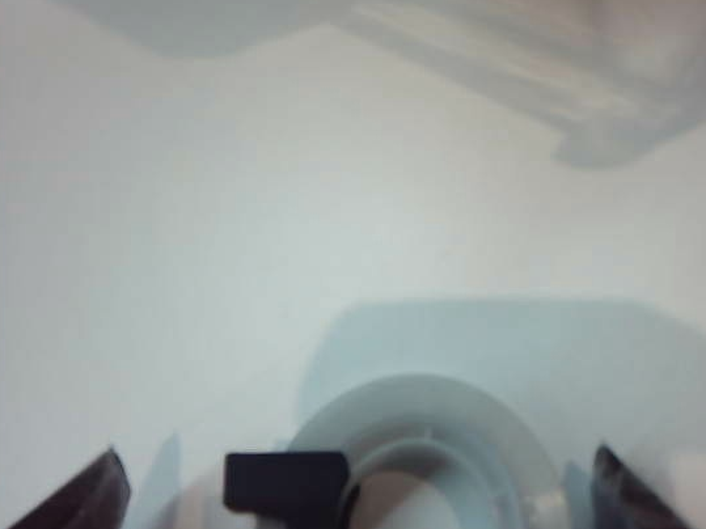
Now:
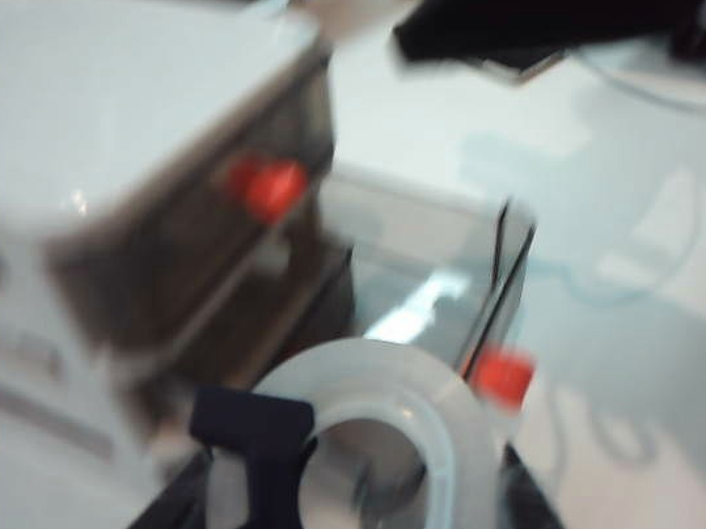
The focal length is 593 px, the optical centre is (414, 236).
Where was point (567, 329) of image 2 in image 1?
out of view
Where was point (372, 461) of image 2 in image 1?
moved
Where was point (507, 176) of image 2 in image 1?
out of view
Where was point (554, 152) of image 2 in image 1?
out of view
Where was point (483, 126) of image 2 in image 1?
out of view
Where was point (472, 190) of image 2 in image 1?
out of view
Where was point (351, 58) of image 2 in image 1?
out of view
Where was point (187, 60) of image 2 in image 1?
out of view
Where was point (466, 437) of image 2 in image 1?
moved
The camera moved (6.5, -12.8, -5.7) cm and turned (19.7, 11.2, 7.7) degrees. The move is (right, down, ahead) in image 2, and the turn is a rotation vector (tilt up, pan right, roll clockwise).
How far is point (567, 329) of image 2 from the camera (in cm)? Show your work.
Same point in image 1: out of view, so can't triangulate
Depth ≈ 32.0 cm
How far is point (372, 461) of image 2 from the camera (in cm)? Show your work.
Same point in image 1: it moved, so can't triangulate
Depth ≈ 10.8 cm
